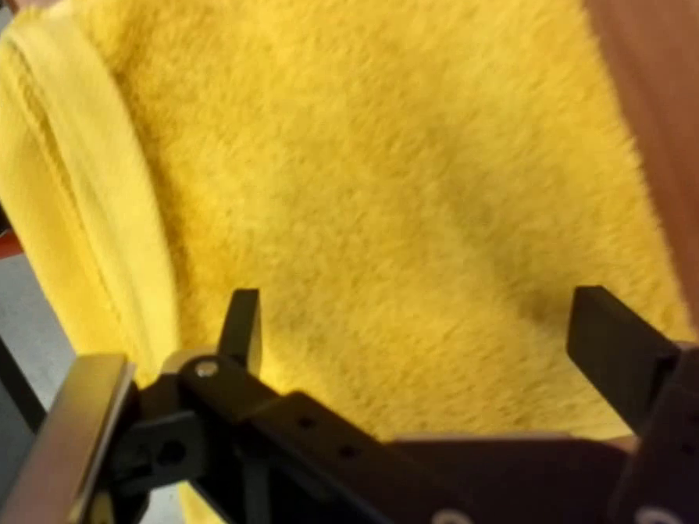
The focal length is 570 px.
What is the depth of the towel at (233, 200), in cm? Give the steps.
True span ≈ 19.4 cm
Opposite edges: (1, 200), (650, 200)
Span in the image = 650 - 1 = 649 px
Distance = focal length × true span / span in the image = 570 × 19.4 / 649 = 17.0 cm
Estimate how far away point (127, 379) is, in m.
0.110
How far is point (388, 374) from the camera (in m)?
0.184
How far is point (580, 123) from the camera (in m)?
0.174
